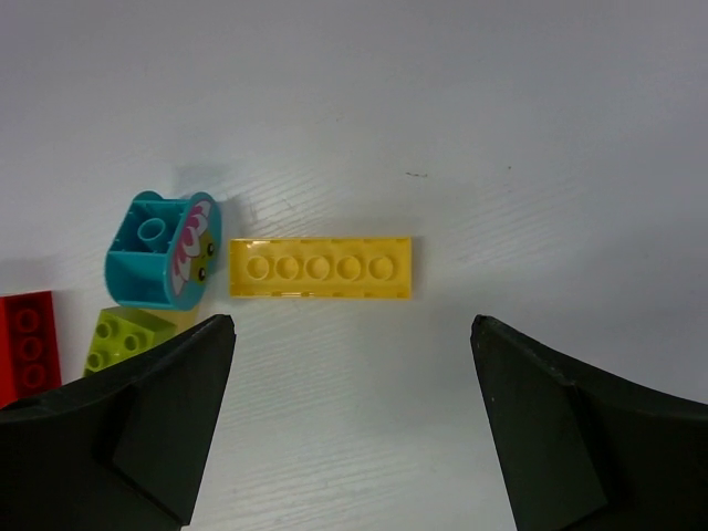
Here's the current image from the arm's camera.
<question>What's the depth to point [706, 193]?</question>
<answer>approximately 199 mm</answer>
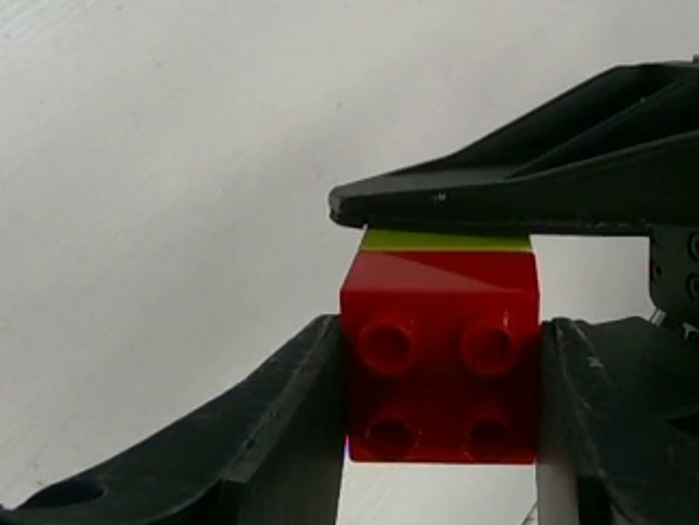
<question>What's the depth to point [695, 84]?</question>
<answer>approximately 164 mm</answer>
